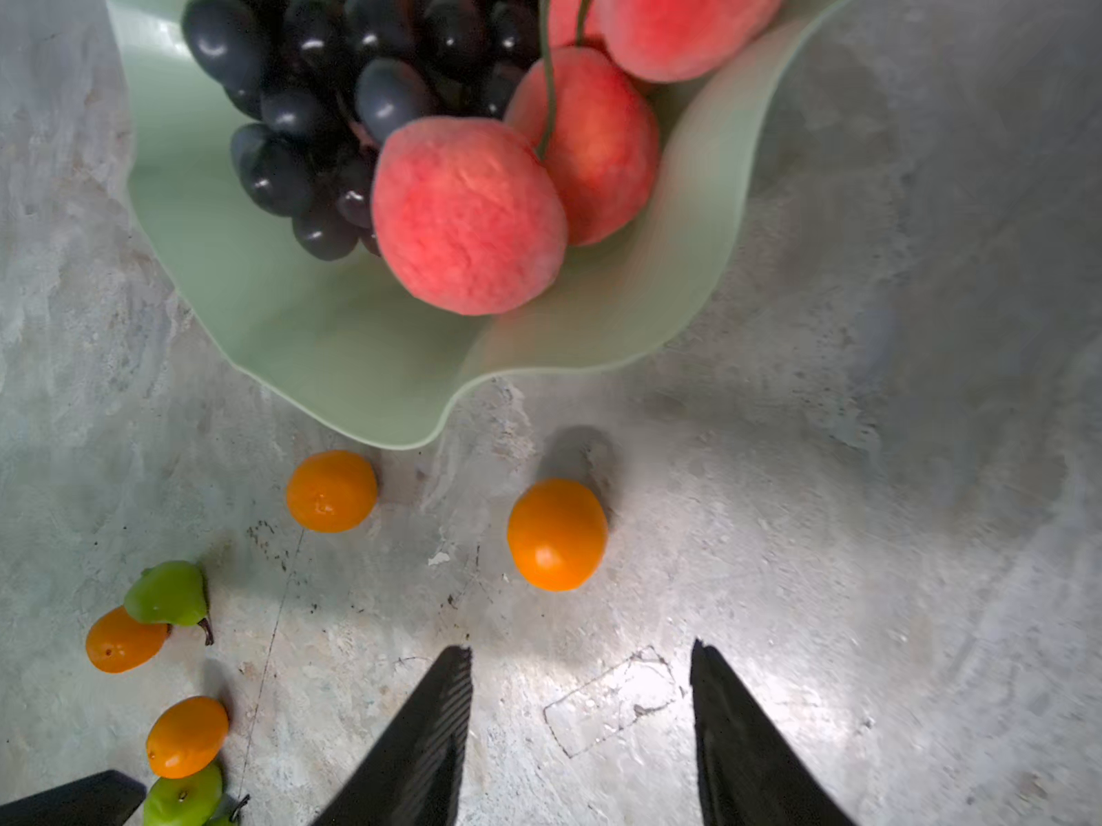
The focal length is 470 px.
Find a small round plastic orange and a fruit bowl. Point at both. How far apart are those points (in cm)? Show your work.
Small round plastic orange: pixel (187, 735), depth: about 22.6 cm
Fruit bowl: pixel (371, 359), depth: about 13.6 cm
Difference across the image: about 20.9 cm
Depth difference = 22.6 - 13.6 = 9.0 cm
Total distance = sqrt(difference across the image^2 + depth difference^2) = sqrt(20.9^2 + 9.0^2) = 22.8 cm
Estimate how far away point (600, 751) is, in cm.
16.7
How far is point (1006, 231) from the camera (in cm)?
11.8
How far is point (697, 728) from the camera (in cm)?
8.7
